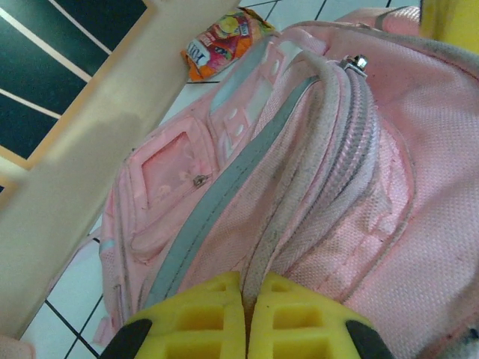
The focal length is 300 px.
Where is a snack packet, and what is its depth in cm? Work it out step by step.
Pixel: (218, 46)
Edge pixels: (190, 68), (258, 15)
Size in the image = √((258 - 190)² + (68 - 15)²) = 86 px
True size ≈ 14.1 cm
Distance = focal length × true size / size in the image = 300 × 14.1 / 86 = 49.2 cm
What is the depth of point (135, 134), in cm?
50.4
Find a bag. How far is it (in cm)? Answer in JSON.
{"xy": [313, 172], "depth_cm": 9.5}
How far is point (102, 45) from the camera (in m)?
0.440
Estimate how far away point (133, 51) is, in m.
0.479
